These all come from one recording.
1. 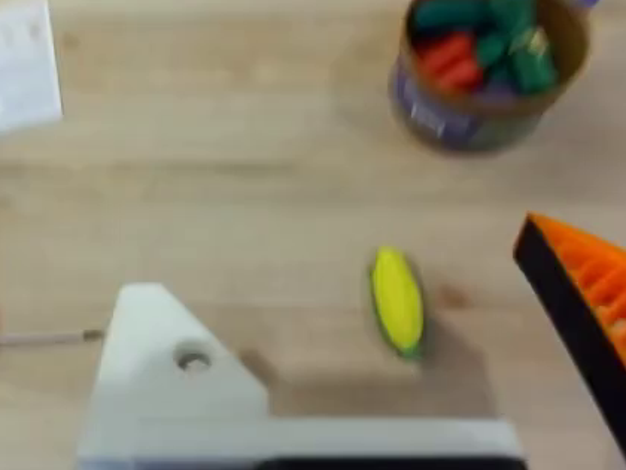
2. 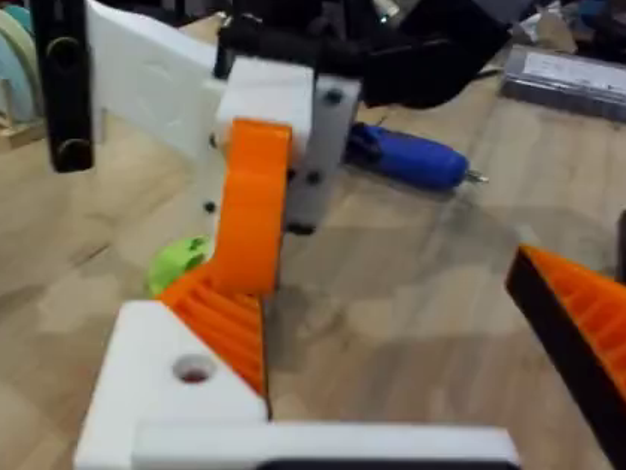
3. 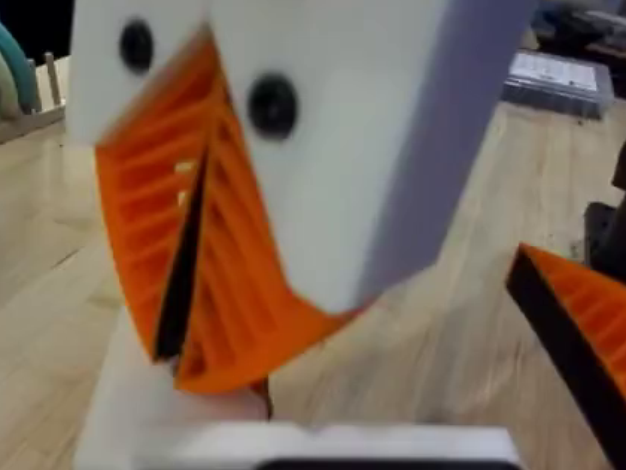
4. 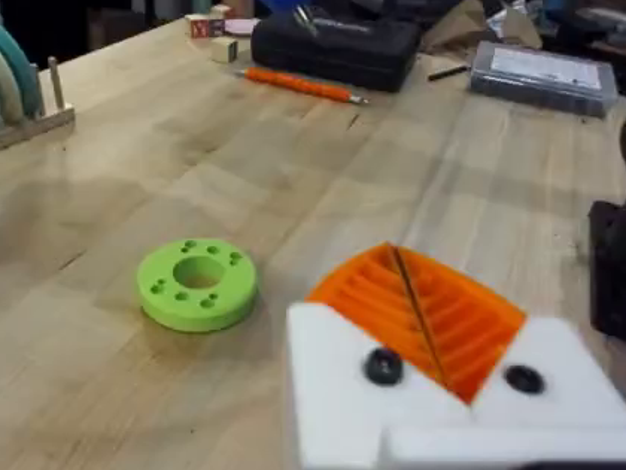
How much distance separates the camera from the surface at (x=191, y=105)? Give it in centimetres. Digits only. 68.8
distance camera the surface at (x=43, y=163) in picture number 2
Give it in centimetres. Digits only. 52.7
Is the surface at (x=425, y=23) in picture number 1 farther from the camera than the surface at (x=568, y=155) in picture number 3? no
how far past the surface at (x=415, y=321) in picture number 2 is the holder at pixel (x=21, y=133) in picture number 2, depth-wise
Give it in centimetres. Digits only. 13.1
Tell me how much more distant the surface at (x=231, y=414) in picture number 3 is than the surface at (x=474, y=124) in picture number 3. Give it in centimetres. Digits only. 4.1
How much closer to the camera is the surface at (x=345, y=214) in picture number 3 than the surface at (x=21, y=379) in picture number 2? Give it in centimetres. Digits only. 22.7
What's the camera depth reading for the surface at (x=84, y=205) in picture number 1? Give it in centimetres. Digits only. 51.7
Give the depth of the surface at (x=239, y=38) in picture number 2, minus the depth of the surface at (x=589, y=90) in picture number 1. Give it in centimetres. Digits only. -33.1
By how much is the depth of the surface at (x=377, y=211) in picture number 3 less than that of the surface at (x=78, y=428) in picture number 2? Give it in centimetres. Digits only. 21.0
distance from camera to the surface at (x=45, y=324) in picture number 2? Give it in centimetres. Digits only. 36.1
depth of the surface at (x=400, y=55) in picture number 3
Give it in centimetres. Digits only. 8.5
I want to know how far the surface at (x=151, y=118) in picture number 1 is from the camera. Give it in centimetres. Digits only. 56.1
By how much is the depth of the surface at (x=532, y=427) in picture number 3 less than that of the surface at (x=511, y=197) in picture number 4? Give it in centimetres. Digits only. 23.4
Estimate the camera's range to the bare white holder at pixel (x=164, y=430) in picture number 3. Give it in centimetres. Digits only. 9.2
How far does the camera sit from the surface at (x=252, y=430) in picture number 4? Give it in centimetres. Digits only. 32.0
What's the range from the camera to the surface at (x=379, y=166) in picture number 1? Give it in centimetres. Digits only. 52.2
